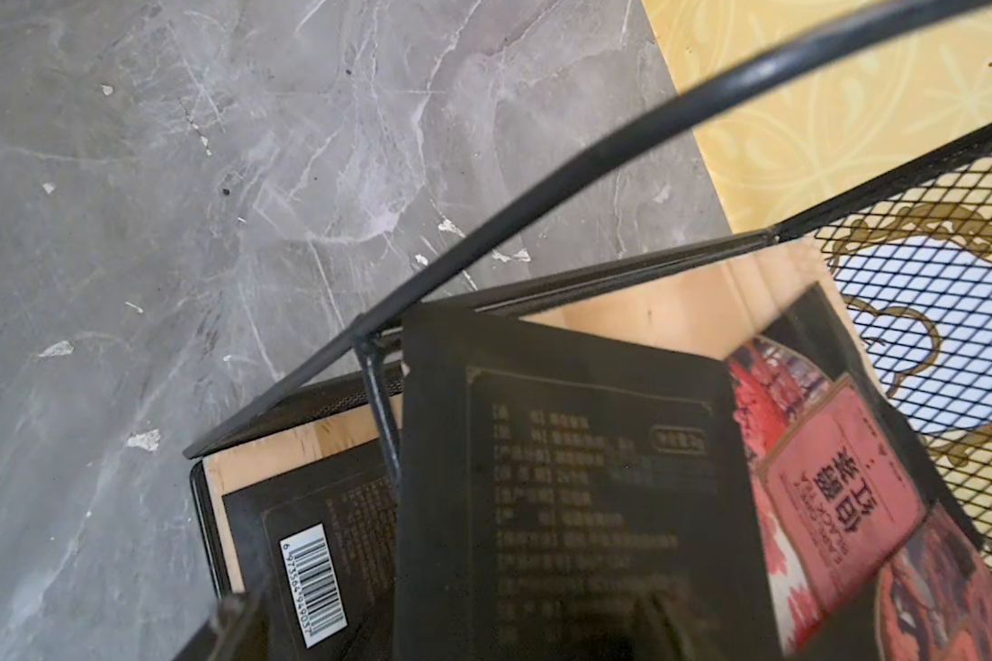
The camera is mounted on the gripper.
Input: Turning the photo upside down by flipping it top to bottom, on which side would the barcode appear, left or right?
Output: left
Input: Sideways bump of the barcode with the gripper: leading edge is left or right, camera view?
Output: left
